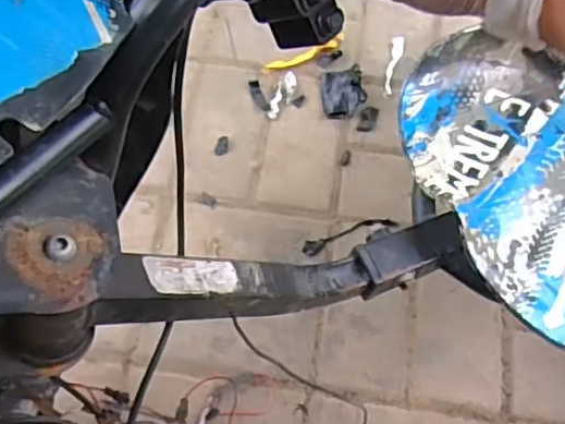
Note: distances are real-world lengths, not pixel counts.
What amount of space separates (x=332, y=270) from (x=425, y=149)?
146mm

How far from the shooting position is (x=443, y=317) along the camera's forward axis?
2.316 feet

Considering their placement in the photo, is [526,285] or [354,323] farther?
[354,323]

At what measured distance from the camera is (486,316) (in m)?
0.705

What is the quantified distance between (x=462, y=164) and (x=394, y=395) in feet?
0.827

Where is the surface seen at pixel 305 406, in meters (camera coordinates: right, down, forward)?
(0.024, 0.200, 0.673)

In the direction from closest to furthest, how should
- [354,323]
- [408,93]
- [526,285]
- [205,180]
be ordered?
[526,285] → [408,93] → [354,323] → [205,180]

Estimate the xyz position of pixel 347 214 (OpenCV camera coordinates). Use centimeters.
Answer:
(7.6, 0.2, 75.6)

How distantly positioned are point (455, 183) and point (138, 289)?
330mm

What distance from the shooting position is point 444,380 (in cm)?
68.0

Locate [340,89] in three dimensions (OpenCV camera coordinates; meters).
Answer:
(0.072, -0.152, 0.814)

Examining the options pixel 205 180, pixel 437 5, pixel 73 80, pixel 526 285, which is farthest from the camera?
pixel 205 180

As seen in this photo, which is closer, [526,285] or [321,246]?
[526,285]

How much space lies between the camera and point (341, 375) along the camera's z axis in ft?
2.244

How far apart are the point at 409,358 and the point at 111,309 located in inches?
16.71

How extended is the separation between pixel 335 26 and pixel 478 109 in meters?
0.353

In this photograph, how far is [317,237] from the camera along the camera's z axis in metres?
0.748

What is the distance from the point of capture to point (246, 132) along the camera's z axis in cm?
80.4

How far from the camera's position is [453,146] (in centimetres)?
60.2

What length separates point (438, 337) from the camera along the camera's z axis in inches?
27.43

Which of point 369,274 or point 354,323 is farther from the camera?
point 354,323

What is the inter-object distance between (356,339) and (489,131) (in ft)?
0.838

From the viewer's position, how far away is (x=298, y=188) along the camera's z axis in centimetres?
77.5
